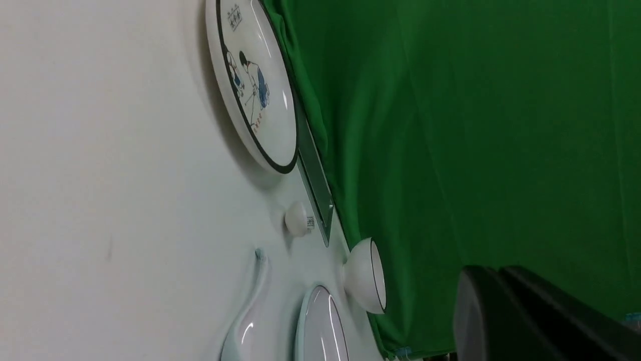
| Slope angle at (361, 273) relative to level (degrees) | 62° |
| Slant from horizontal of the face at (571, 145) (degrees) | 89° |
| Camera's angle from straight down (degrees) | 77° |
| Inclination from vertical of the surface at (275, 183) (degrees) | 90° |
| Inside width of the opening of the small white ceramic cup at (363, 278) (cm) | 10 cm |
